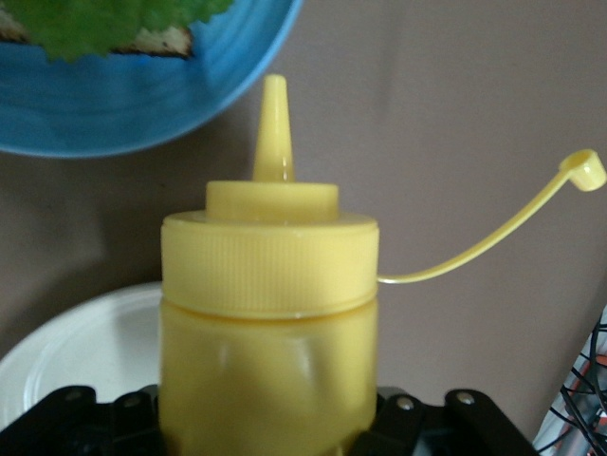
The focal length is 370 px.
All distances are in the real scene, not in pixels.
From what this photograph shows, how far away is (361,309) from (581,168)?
94 millimetres

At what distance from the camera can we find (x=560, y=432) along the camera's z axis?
1.708 ft

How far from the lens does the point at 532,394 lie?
447mm

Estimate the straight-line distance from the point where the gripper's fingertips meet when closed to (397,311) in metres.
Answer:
0.158

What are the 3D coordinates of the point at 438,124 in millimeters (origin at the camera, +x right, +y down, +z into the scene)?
(85, -67, 233)

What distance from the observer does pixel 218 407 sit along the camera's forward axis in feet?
0.269

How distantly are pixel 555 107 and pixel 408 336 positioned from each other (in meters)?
0.208

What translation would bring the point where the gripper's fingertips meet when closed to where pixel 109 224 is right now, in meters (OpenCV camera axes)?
(-0.091, -0.062, 0.026)

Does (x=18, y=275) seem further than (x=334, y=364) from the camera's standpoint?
Yes

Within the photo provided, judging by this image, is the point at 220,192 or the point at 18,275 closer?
the point at 220,192

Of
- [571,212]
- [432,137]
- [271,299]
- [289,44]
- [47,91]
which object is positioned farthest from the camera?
[571,212]

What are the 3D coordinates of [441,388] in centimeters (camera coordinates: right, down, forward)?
(13.8, 16.1, 37.0)

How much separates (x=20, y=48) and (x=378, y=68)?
167mm

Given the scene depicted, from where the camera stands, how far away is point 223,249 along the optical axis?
0.247ft

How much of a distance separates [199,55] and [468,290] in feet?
0.901

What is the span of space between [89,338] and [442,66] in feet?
0.844

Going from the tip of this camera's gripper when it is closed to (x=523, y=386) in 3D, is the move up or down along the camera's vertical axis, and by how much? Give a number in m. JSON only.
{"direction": "down", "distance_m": 0.125}

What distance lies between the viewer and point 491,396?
0.414m

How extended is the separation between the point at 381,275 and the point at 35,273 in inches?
8.30

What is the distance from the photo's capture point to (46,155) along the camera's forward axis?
0.148 meters

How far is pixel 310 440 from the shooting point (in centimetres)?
8.2

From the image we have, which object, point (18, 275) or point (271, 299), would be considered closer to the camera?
point (271, 299)

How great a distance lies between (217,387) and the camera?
0.267ft

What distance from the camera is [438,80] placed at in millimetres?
219

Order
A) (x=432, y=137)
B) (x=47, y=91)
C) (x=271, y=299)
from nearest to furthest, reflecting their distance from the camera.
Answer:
(x=271, y=299)
(x=47, y=91)
(x=432, y=137)

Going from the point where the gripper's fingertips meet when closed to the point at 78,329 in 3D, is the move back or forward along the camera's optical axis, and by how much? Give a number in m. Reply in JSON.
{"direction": "forward", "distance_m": 0.030}

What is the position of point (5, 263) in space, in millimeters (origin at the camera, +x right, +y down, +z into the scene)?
(-149, 17, 181)
